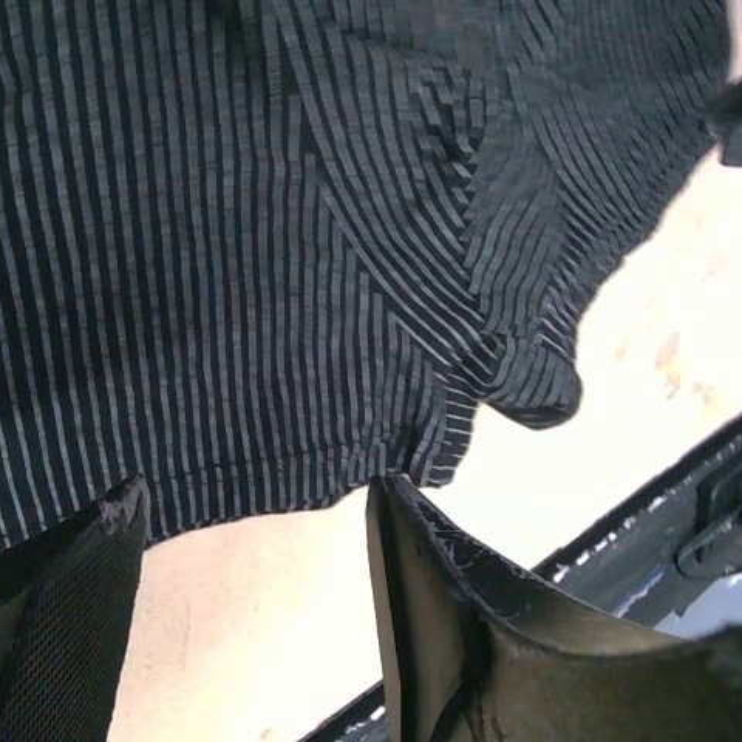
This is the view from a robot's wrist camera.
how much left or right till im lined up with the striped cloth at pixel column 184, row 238 Left 2.5 cm.
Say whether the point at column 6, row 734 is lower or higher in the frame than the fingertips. Lower.
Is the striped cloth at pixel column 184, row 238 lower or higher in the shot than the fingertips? Higher.
